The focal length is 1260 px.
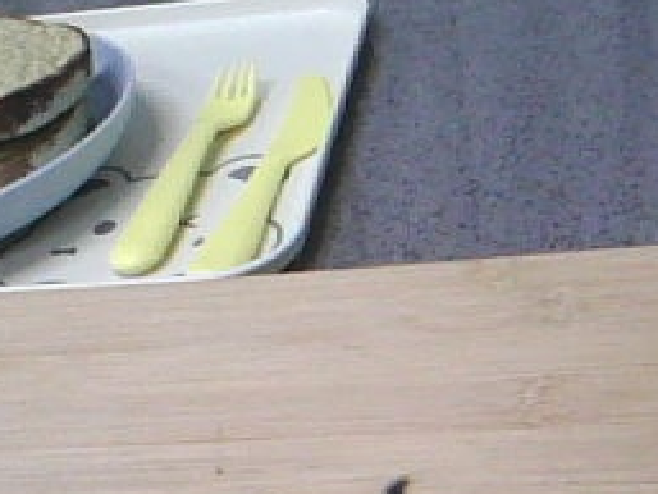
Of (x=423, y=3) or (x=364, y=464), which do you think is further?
(x=423, y=3)

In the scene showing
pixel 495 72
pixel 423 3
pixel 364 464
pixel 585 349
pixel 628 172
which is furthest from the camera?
pixel 423 3

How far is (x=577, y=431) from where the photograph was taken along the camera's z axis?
335 millimetres

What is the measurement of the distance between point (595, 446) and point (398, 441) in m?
0.05

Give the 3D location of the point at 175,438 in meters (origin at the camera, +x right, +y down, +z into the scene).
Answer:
(-0.044, 0.055, 0.362)

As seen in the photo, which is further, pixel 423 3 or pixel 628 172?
pixel 423 3

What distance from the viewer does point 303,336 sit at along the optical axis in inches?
15.50

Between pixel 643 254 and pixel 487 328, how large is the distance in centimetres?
6.0

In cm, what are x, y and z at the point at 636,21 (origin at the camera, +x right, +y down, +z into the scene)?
(14.3, -10.5, 59.2)

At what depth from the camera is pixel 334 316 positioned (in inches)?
15.75

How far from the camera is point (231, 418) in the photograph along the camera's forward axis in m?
0.36

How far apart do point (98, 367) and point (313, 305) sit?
71 millimetres

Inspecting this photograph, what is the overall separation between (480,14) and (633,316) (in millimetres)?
292

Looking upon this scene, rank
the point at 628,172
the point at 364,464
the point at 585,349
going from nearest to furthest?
1. the point at 364,464
2. the point at 585,349
3. the point at 628,172

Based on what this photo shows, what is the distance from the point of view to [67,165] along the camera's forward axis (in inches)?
19.26

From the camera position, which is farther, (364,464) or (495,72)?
(495,72)

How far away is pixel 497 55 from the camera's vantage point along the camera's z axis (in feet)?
1.92

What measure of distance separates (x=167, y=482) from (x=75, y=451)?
0.112 ft

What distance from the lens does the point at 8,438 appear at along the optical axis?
1.230 feet

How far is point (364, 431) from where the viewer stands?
0.35m

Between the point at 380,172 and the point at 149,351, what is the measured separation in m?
0.15

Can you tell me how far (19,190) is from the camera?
472 mm

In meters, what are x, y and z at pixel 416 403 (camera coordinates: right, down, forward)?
(0.025, 0.044, 0.357)
